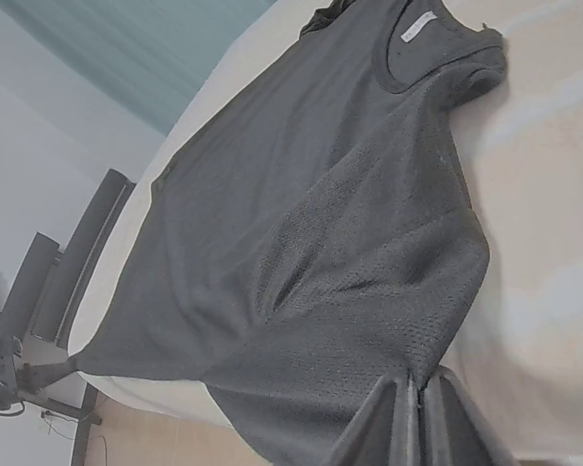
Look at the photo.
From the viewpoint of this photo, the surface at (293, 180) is 23.6 cm away.
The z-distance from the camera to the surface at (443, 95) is 13.0 cm.
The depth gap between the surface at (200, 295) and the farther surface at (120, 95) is 224.7 cm.
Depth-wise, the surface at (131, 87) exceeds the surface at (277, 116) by 214.7 cm.
